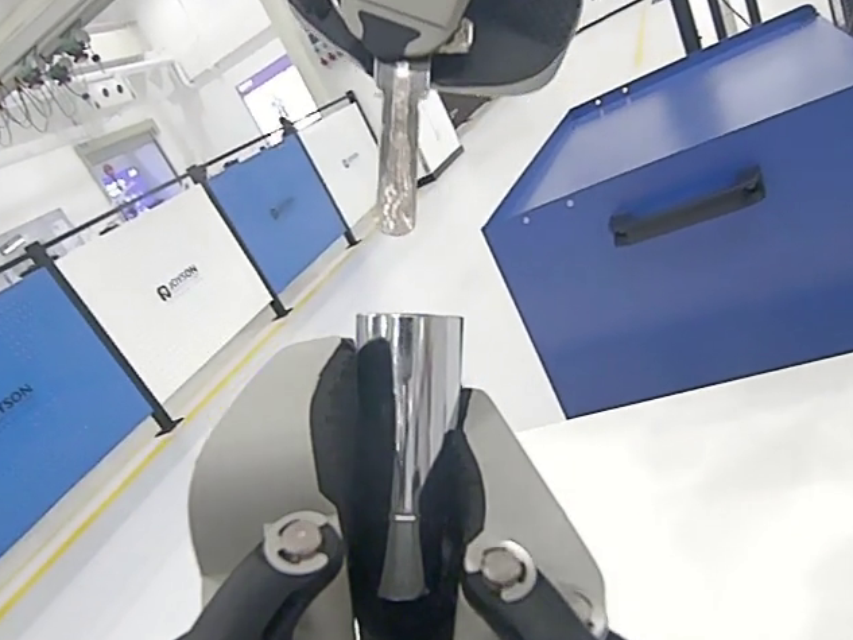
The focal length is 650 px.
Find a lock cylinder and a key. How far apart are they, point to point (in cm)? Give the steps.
Lock cylinder: at (421, 386), depth ≈ 11.1 cm
Key: at (399, 158), depth ≈ 12.6 cm
Difference in the image plane ≈ 4.5 cm
Depth difference = 12.6 - 11.1 = 1.5 cm
Total distance = √(difference in the image plane² + depth difference²) = √(4.5² + 1.5²) = 4.7 cm
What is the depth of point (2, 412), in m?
2.934
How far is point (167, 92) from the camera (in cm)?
674.9
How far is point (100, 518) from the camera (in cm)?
298.5
